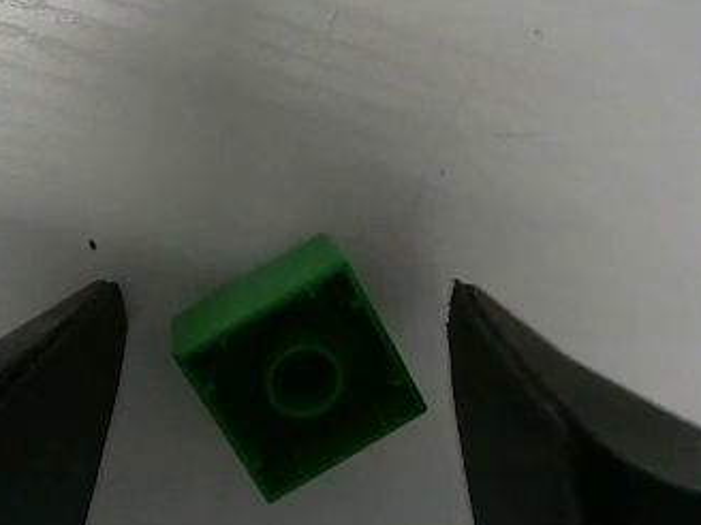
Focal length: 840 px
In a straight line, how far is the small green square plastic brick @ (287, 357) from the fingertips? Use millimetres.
10 millimetres
